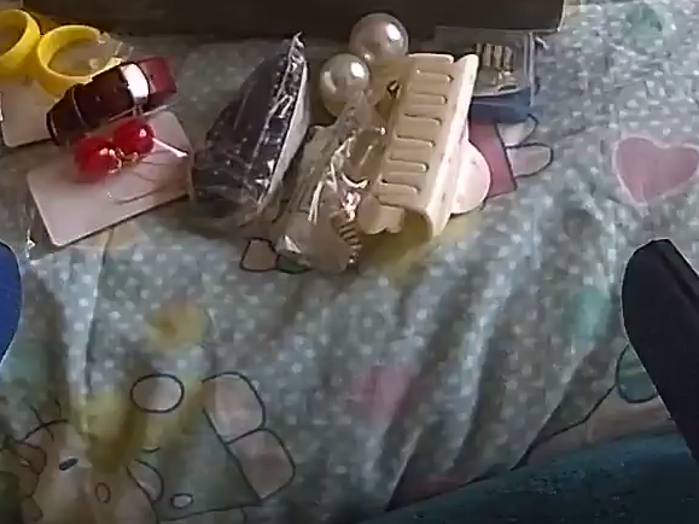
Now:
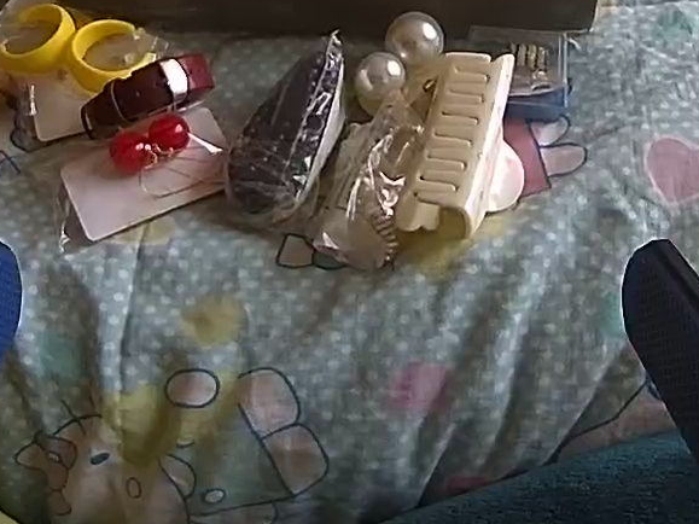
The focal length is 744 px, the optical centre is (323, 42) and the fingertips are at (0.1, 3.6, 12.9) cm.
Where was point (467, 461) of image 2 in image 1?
[435, 465]
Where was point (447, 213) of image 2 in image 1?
[410, 215]
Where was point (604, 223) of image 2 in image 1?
[571, 224]
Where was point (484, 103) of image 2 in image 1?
[447, 104]
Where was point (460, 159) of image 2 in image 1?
[422, 161]
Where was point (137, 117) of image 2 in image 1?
[99, 122]
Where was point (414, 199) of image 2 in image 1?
[376, 202]
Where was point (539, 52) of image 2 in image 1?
[504, 52]
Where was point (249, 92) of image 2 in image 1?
[214, 95]
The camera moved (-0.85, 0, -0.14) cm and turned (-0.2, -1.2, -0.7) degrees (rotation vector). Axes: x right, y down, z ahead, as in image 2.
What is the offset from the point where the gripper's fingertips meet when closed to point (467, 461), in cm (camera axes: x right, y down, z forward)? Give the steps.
Same point in image 1: (435, 465)
Lens distortion: too large to triangulate
Estimated depth ~ 21.9 cm
Right of the camera ~ 4.9 cm
Down from the camera ~ 14.2 cm
From the fingertips = (right, down, depth) - fingertips = (4.9, 14.2, 21.9) - (0.1, 3.6, 12.9) = (4.8, 10.6, 9.0) cm
Between the fingers? no
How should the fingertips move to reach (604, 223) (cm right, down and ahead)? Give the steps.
Same point in image 1: (571, 224)
Lens distortion: too large to triangulate
Estimated depth ~ 24.7 cm
Right of the camera ~ 10.0 cm
Down from the camera ~ 6.5 cm
From the fingertips = (right, down, depth) - fingertips = (10.0, 6.5, 24.7) - (0.1, 3.6, 12.9) = (9.9, 2.9, 11.8) cm
Between the fingers? no
